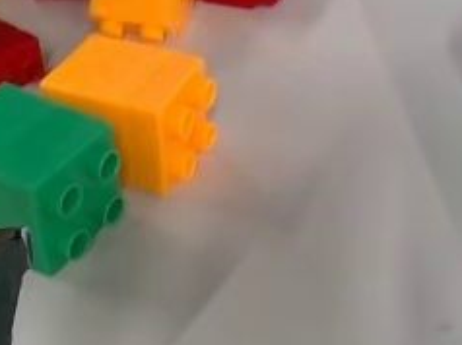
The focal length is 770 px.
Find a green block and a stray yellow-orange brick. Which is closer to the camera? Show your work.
Green block: pixel (22, 159), depth ≈ 18.8 cm
Stray yellow-orange brick: pixel (156, 95), depth ≈ 21.3 cm
Comparison: 18.8 < 21.3
Closer to the camera: green block
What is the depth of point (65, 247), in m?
0.20
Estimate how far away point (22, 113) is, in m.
0.20
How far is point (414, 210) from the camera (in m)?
0.22
